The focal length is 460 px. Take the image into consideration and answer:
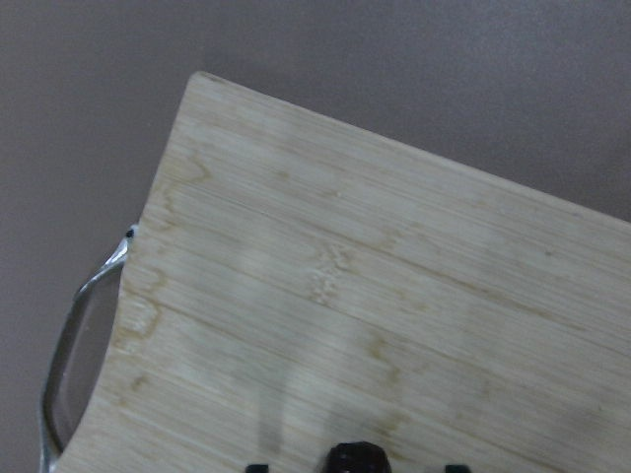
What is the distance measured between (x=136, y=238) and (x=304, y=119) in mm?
78

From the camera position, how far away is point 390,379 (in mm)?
163

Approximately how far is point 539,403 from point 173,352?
0.437 ft

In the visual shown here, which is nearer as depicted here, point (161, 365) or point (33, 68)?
point (161, 365)

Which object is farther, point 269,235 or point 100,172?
point 100,172

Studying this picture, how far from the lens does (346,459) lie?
0.507ft

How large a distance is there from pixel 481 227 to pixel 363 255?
43 millimetres

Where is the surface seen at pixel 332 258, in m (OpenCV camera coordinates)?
(0.006, 0.009, 0.165)

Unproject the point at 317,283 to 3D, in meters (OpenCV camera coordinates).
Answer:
(0.000, 0.018, 0.166)

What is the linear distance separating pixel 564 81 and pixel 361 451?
6.04 inches

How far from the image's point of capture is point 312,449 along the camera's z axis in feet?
0.546

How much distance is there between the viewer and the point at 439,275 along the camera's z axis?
0.530 ft

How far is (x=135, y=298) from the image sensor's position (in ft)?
0.569

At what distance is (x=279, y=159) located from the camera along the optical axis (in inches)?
6.59

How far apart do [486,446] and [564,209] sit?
0.287 ft

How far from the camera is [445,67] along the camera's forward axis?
0.174 m

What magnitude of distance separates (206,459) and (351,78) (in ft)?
0.510

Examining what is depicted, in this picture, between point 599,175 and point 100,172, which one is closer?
point 599,175

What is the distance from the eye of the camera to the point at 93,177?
191 millimetres

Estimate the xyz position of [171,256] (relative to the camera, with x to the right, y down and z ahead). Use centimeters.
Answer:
(-5.5, 0.8, 17.2)

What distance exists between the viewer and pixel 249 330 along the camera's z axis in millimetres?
169
